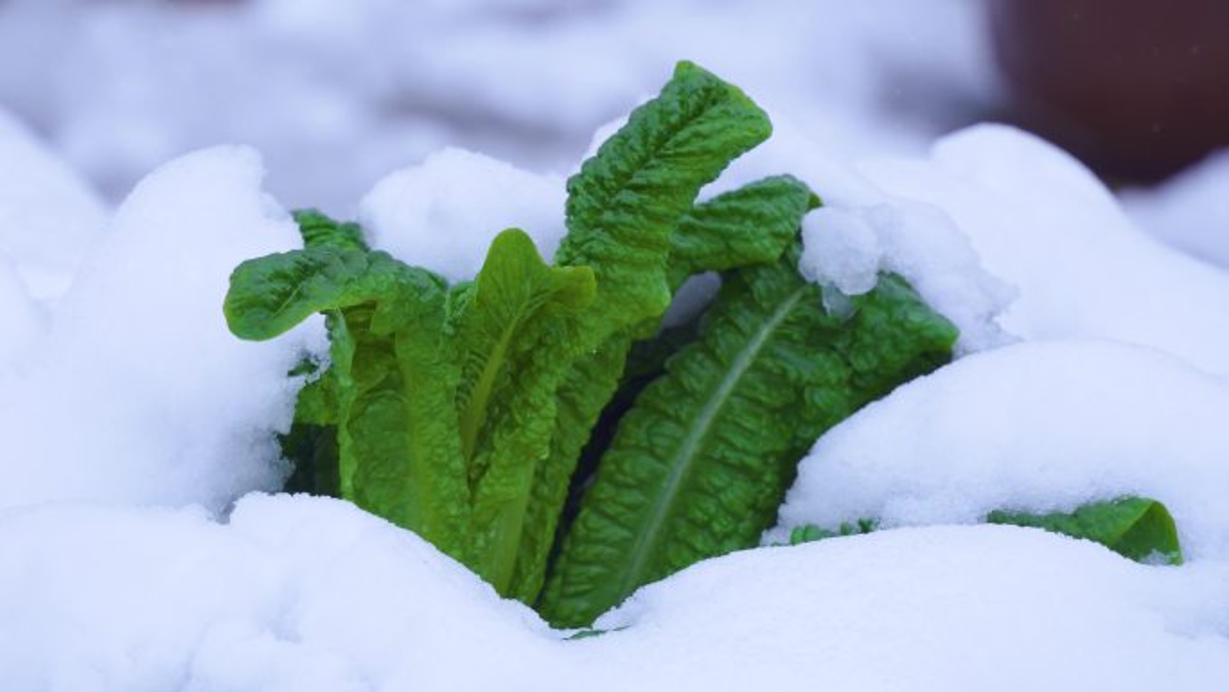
What's the depth of the lettuce plant located at 563,358 in this frame?
A: 0.62 meters B: 2.34 meters C: 1.20 meters D: 4.55 meters
A: 0.62 meters
Could you estimate how far the dark green leaf located at 1113,527 is from the camera?
A: 0.36 meters B: 0.94 meters C: 0.58 meters
C: 0.58 meters
Estimate the camera's range to the green leaf located at 631,254.
A: 0.36 meters B: 0.63 meters
B: 0.63 meters
